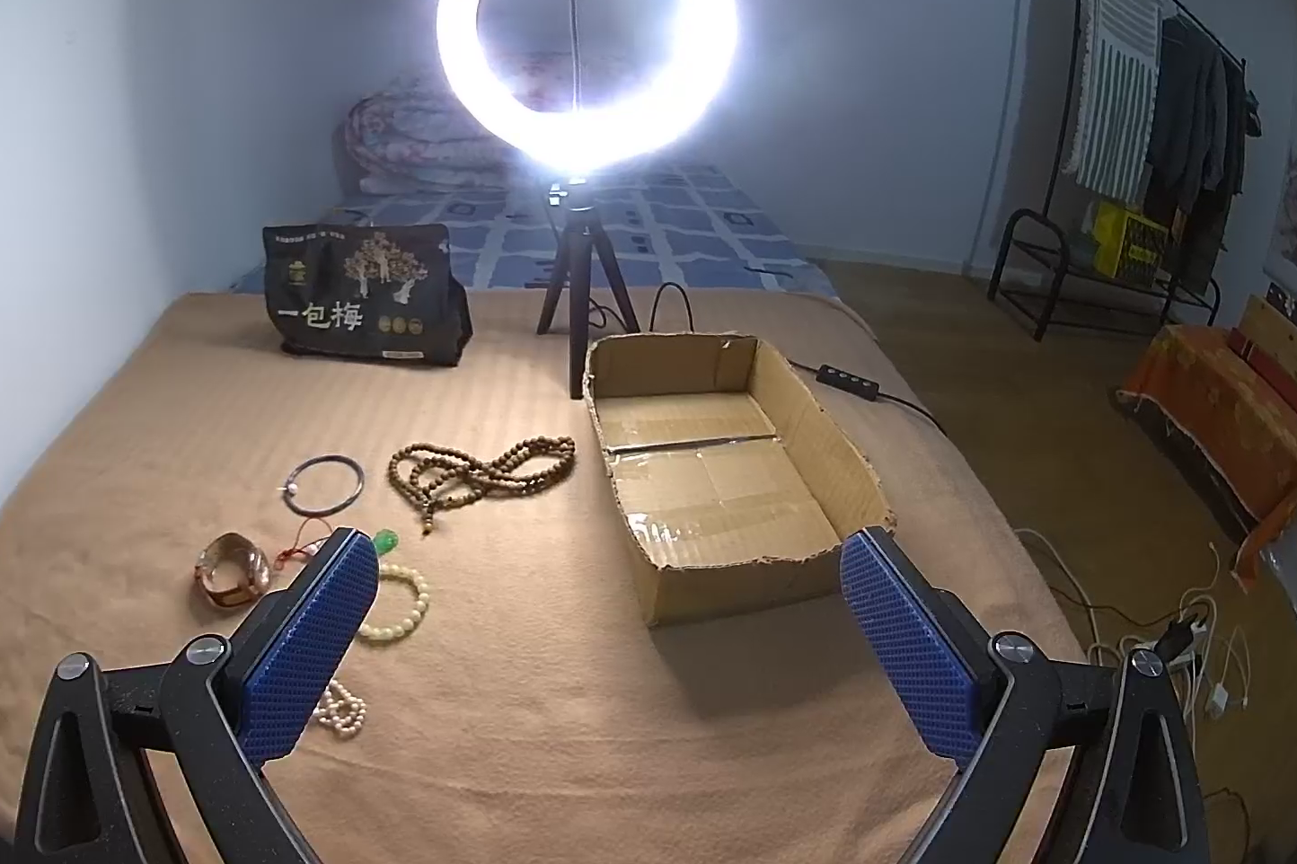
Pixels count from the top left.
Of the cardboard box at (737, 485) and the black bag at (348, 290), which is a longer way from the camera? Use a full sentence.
Between the cardboard box at (737, 485) and the black bag at (348, 290), the one lying at greater depth is the black bag.
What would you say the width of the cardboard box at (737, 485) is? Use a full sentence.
Side to side, the width of the cardboard box at (737, 485) is about 18.0 cm.
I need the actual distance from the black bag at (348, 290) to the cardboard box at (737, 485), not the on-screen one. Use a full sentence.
The distance from the black bag at (348, 290) to the cardboard box at (737, 485) is 42.9 cm.
